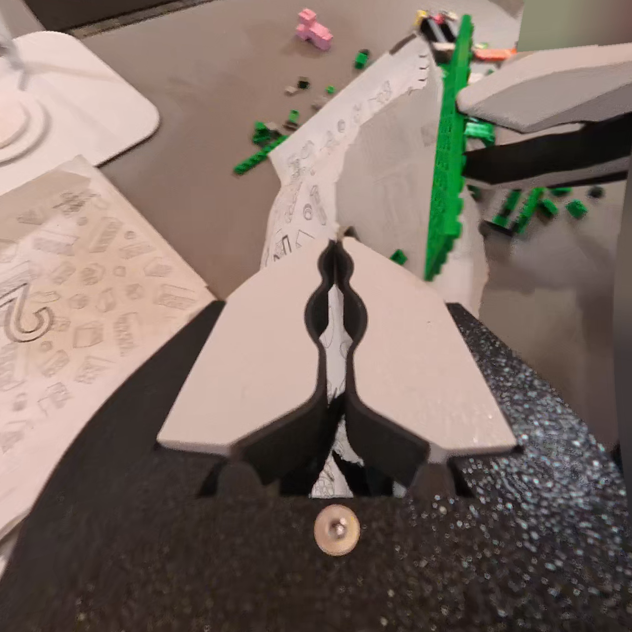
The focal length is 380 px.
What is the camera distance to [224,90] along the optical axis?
352 mm

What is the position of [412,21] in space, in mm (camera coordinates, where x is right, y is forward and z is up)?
(123, 425, 373)

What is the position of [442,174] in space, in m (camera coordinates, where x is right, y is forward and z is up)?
(0.041, 0.115, 0.046)

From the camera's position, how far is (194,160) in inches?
12.68

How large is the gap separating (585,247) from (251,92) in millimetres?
360

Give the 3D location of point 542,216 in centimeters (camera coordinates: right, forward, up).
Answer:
(22.2, 34.7, 9.8)

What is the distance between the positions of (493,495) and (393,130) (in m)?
0.13

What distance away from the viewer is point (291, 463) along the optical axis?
0.08 metres

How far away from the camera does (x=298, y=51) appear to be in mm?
383

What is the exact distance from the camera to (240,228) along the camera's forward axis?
307 millimetres

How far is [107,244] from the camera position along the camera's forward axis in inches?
11.15

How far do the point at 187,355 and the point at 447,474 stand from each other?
0.06 metres

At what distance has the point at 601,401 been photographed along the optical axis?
0.29 m

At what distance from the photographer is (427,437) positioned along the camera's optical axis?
67 mm

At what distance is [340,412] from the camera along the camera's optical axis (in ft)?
0.69

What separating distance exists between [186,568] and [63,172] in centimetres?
32.9

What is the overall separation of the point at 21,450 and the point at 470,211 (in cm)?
27.5
